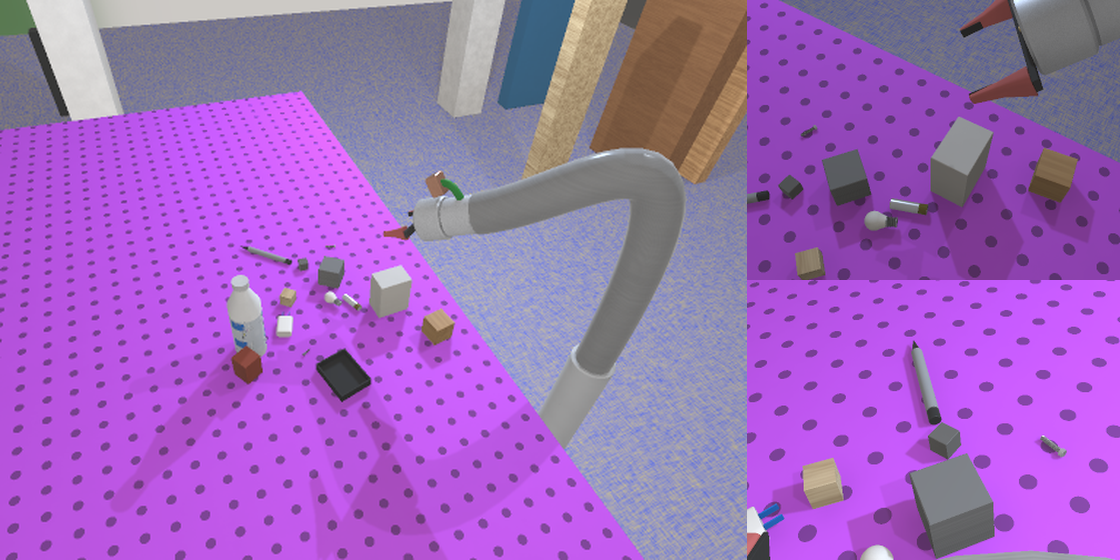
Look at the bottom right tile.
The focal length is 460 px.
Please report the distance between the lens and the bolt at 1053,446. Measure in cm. 41.4 centimetres
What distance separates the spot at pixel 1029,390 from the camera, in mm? 475 millimetres
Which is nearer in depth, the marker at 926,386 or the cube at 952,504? The cube
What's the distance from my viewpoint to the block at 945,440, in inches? 16.2 inches
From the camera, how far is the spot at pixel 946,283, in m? 0.648 metres
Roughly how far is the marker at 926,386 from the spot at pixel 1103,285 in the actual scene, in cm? 30.3 centimetres
